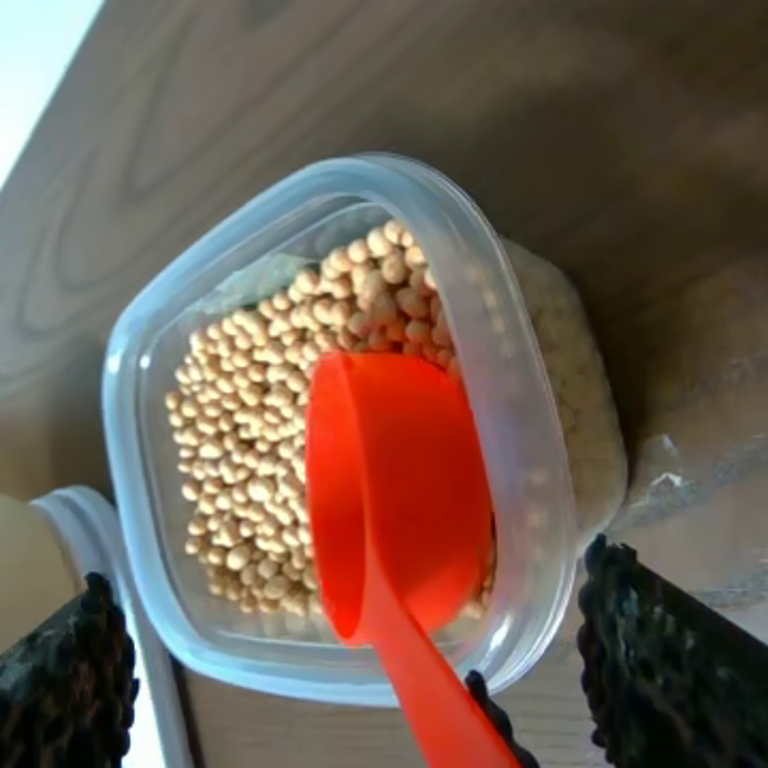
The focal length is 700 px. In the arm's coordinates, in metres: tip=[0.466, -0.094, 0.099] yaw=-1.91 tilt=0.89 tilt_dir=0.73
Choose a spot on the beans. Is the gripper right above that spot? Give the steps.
Beans: at (257, 429)
Going straight down, the gripper lands at: (500, 572)
Gap right in the picture: about -0.103 m
Gap up in the picture: about 0.015 m
Picture right, in the arm's axes = (cos(yaw), sin(yaw)) = (cos(-1.91), sin(-1.91)) = (-0.333, -0.943)
Picture up, in the arm's axes = (-sin(yaw), cos(yaw)) = (0.943, -0.333)
Move = gap right * picture right + gap up * picture up = -0.103 * (-0.333, -0.943) + 0.015 * (0.943, -0.333) = (0.048, 0.092) m
Target = tip + move = (0.466, -0.094) + (0.048, 0.092) = (0.514, -0.002) m
Distance to move = sqrt(0.048^2 + 0.092^2) = 0.104 m
Lined up (within 0.02 m)? 0.104 >= 0.02, so no
